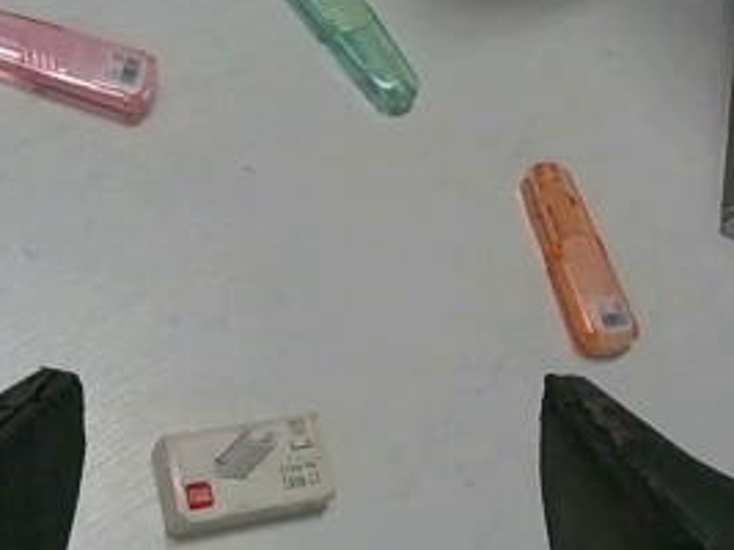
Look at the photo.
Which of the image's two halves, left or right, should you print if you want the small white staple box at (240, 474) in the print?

left

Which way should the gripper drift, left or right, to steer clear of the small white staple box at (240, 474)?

right

